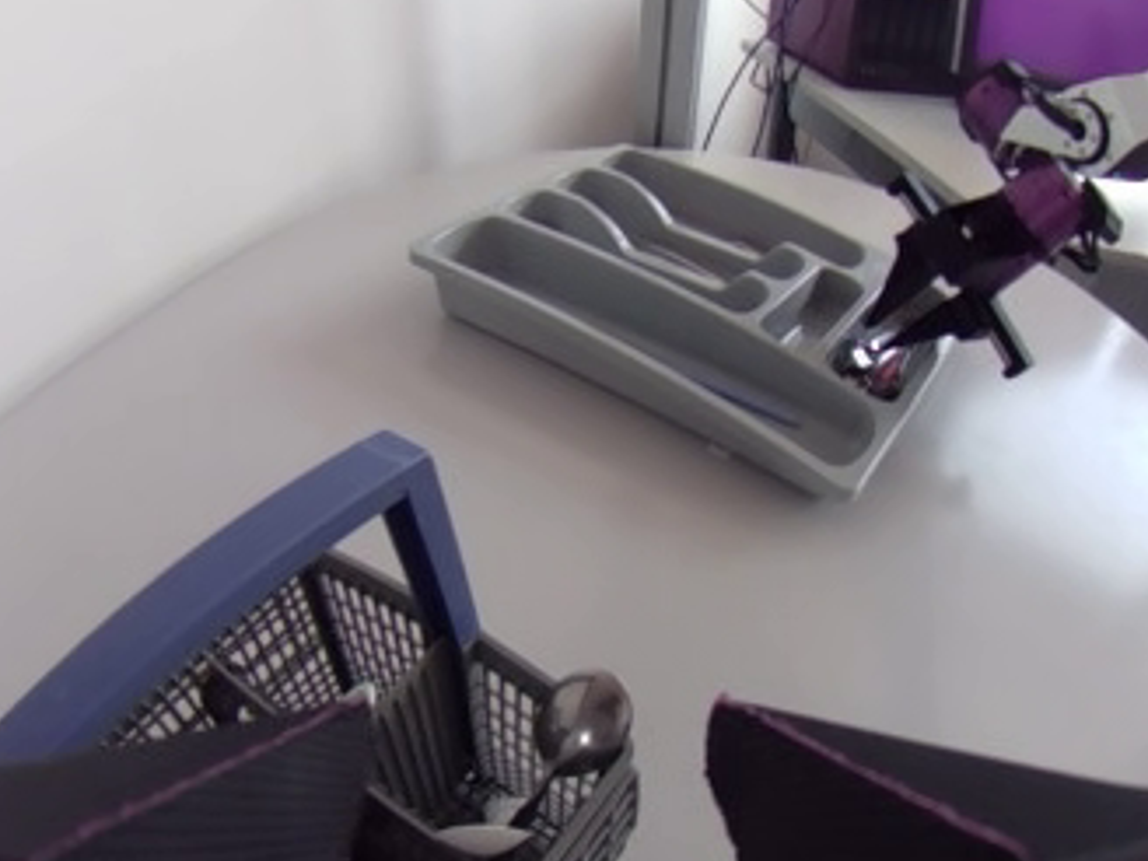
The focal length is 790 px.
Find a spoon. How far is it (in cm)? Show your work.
Position in the image: (586, 719)
Endpoints: (477, 855), (618, 681)
Span in the image = √((618 - 477)² + (855 - 681)²) = 224 px
Actual span ≈ 6.7 cm
Distance from the camera = focal length · actual span / span in the image = 790 · 6.7 / 224 = 23.6 cm
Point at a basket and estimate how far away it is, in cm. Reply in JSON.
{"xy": [288, 628], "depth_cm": 29.8}
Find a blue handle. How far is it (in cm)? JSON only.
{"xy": [376, 477], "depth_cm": 18.3}
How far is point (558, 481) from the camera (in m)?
0.476
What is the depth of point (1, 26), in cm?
38.8
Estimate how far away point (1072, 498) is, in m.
0.468
